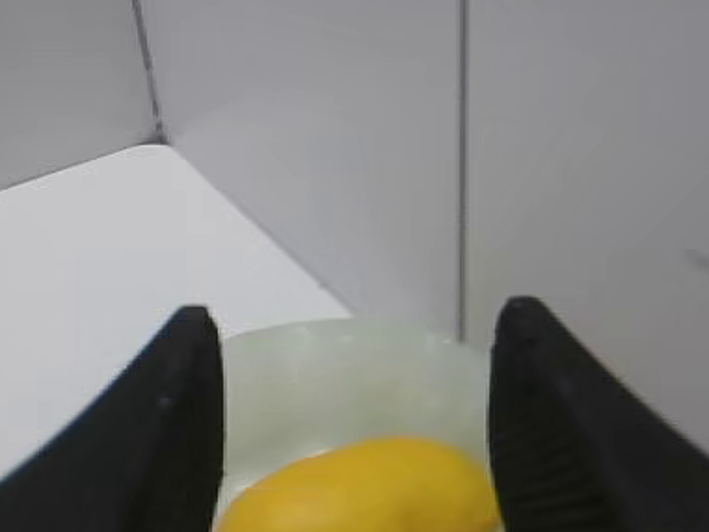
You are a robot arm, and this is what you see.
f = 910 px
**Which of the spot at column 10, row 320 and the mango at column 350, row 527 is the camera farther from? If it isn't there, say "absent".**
the spot at column 10, row 320

